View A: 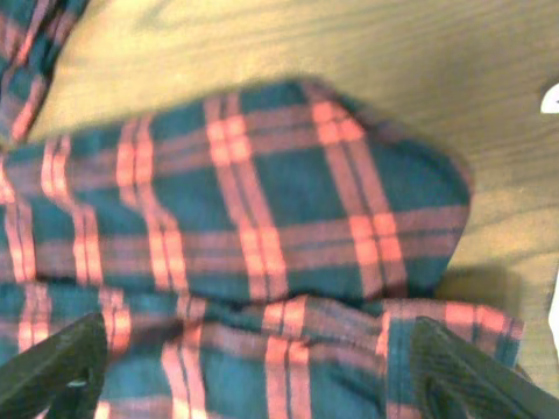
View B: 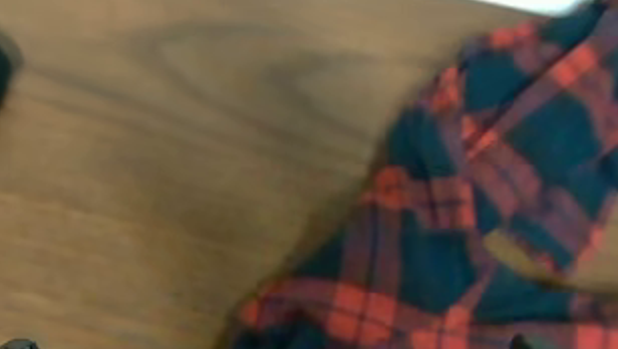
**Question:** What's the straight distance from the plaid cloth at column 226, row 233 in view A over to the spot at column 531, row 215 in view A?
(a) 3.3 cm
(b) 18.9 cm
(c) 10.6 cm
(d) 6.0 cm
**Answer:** (b)

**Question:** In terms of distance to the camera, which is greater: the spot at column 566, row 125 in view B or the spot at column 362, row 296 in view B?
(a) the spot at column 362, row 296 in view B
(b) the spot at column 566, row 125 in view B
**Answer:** (b)

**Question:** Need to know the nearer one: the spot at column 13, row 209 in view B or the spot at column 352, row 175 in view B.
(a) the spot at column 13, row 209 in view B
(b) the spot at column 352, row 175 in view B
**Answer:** (a)

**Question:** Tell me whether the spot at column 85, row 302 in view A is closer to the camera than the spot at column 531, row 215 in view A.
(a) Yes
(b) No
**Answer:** (b)

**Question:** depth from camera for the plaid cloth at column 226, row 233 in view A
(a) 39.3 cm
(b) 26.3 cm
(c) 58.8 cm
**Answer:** (b)

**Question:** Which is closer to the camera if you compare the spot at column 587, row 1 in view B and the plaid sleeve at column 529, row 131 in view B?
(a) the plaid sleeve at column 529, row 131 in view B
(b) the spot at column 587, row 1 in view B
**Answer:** (a)

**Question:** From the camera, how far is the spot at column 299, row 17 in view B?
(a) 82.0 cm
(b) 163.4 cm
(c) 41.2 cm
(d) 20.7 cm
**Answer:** (c)

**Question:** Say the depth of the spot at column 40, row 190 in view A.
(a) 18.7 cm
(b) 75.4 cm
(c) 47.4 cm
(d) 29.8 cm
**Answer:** (d)

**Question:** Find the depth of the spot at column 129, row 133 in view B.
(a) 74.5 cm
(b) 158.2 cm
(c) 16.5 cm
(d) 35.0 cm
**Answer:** (d)

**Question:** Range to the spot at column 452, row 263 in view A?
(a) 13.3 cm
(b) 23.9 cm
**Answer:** (b)

